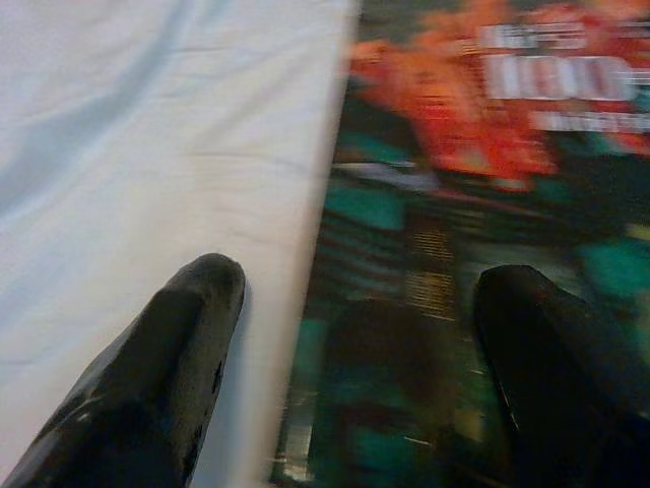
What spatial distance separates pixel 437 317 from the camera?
99 millimetres

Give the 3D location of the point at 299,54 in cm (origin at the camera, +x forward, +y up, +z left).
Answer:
(18.5, 8.6, 1.4)

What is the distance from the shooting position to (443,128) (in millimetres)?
142

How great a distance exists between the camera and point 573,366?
6.1cm

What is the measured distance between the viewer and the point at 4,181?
0.140 meters

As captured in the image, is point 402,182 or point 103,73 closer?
point 402,182

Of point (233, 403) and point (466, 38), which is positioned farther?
point (466, 38)

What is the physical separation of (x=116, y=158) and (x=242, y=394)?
0.101m

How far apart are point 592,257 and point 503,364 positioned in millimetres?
49

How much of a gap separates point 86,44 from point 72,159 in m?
0.085

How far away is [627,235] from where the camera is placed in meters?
0.113

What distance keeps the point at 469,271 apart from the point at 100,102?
157mm

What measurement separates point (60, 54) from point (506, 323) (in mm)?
218

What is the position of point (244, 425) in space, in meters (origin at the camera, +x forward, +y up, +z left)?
(0.089, -0.039, 0.019)

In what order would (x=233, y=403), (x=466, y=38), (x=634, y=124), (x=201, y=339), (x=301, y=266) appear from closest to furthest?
(x=201, y=339)
(x=233, y=403)
(x=301, y=266)
(x=634, y=124)
(x=466, y=38)

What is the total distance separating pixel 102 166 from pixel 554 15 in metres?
0.194

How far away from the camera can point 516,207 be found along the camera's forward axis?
120 millimetres

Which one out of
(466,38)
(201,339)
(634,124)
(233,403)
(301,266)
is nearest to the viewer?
(201,339)

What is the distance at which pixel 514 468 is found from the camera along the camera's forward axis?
0.077 metres

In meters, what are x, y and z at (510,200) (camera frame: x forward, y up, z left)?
(0.122, 0.013, -0.053)

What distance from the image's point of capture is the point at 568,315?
0.068 meters

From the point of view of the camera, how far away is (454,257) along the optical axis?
0.361ft
